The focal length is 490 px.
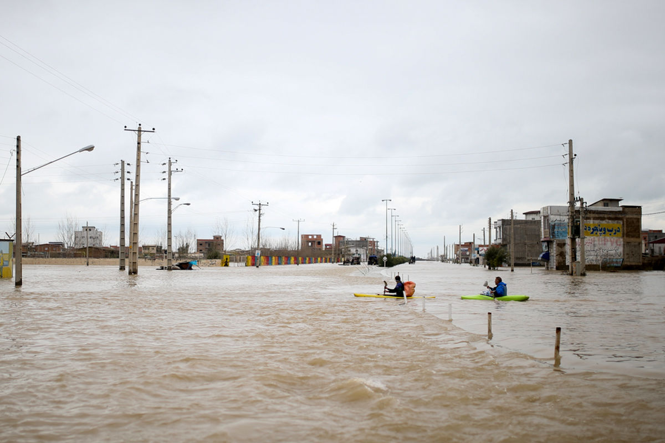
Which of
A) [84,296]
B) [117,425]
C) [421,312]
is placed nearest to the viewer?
[117,425]

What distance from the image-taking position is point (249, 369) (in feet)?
28.1

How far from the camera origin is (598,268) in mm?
52688

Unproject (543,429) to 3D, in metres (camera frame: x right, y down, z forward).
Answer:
(2.46, 2.43, 5.73)

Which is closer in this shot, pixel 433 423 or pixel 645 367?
pixel 433 423

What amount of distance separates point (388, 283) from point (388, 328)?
20.1 metres

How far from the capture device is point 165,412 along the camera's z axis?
6211 mm

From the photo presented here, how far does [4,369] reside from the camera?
8.19 meters

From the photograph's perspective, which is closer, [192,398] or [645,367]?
[192,398]

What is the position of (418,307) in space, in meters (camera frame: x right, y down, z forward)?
(3.28, 3.30, 18.80)

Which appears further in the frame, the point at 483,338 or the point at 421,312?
the point at 421,312

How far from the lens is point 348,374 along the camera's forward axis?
8172 millimetres

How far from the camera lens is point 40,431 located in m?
5.55

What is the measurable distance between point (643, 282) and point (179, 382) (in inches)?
1400

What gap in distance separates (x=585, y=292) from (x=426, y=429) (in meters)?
23.3

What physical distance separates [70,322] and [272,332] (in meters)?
5.93

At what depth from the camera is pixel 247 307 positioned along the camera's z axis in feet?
59.3

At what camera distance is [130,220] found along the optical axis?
42.9 meters

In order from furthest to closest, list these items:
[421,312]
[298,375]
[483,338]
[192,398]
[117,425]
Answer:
[421,312], [483,338], [298,375], [192,398], [117,425]

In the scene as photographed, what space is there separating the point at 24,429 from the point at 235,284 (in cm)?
2544

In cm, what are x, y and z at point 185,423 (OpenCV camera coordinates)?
(-174, 240, 581)

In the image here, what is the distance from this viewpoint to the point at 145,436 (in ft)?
17.7

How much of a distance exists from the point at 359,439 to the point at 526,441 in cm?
184
